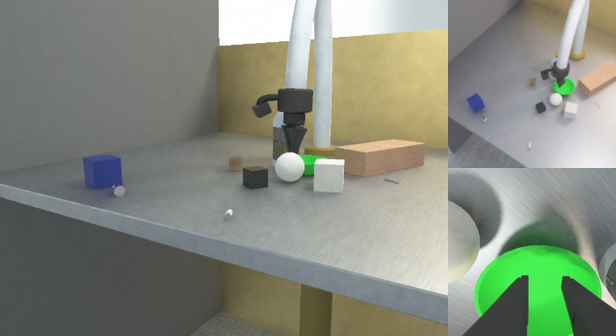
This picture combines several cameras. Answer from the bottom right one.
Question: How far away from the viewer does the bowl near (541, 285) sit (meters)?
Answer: Approximately 0.147 meters.

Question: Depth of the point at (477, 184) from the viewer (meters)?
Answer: Approximately 0.113 meters.

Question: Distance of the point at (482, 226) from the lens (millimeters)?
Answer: Approximately 126 millimeters.

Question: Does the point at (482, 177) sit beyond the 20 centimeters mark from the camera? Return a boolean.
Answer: False

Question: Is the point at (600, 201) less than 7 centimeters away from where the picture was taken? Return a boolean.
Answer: False

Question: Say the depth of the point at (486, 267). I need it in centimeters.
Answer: Approximately 10.9 centimeters.

